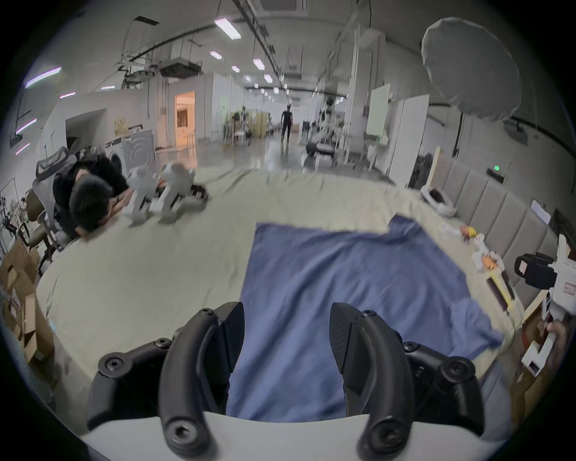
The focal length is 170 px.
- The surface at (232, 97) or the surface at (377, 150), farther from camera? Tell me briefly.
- The surface at (232, 97), I'd say.
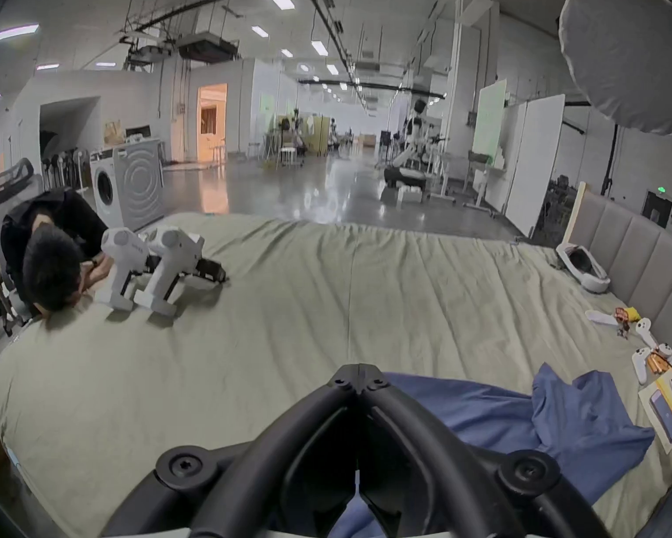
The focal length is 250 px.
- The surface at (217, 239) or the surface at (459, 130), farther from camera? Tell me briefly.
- The surface at (459, 130), I'd say.
